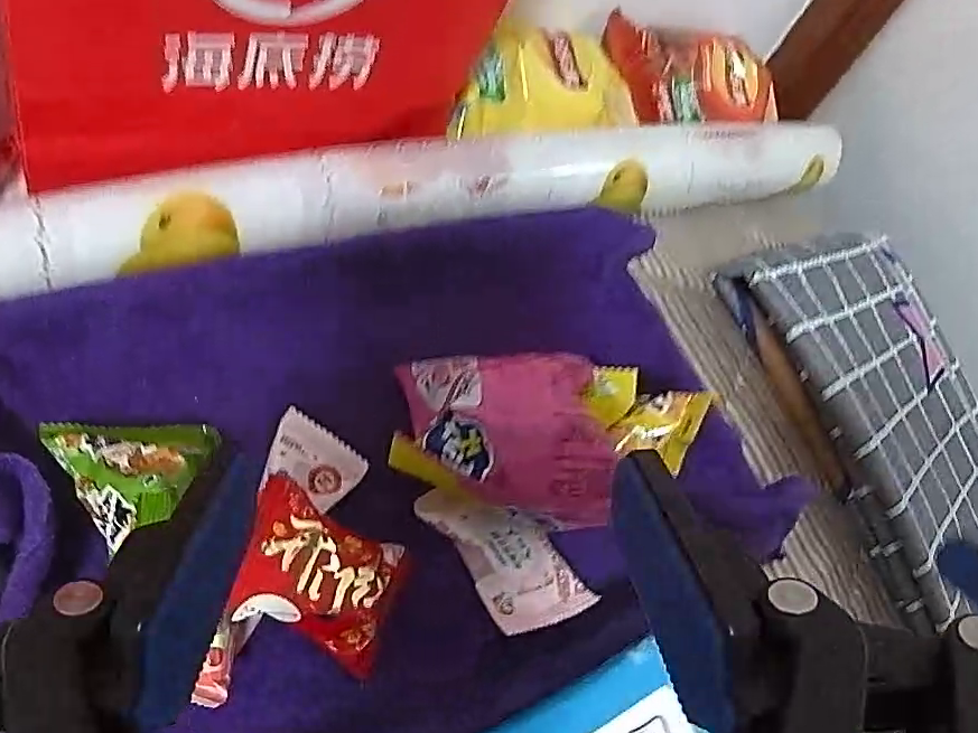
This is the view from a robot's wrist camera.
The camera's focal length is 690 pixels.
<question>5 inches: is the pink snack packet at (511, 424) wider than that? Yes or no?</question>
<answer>no</answer>
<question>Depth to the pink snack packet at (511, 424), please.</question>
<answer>Somewhere near 9.3 inches.</answer>
